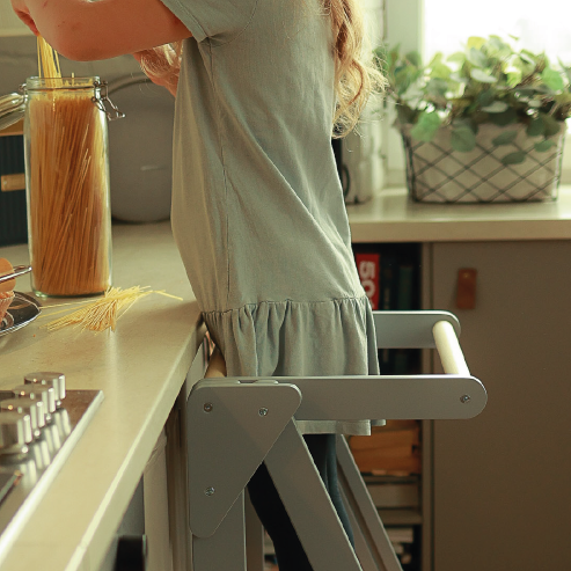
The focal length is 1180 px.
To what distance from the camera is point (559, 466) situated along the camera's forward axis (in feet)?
7.41

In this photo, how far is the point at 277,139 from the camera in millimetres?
1319

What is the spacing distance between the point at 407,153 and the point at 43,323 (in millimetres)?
1264

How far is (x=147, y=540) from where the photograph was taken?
3.87 ft

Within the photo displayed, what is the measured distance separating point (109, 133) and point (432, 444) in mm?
844

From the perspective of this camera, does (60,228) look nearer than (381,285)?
Yes

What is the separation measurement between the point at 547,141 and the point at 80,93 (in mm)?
1176

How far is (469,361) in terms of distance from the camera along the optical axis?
2.21 meters

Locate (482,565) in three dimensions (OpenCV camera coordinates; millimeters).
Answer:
(382, 545, 2293)

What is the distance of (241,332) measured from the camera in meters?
1.31

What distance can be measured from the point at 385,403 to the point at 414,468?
1.14 meters

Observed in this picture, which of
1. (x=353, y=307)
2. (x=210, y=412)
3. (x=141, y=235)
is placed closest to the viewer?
(x=210, y=412)

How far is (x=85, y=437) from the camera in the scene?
881 mm

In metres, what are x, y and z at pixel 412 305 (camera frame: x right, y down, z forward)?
(0.24, 0.04, 2.26)

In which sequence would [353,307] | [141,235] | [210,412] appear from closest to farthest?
[210,412] < [353,307] < [141,235]

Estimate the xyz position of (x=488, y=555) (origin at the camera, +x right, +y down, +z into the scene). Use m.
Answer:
(0.39, 0.52, 2.29)

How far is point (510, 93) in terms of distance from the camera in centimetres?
233

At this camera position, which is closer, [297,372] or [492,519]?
[297,372]

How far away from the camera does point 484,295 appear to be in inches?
86.8

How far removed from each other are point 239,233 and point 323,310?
0.44ft

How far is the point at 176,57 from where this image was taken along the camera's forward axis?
5.20 feet

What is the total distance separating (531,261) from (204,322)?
3.31ft

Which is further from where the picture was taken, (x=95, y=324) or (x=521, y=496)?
(x=521, y=496)
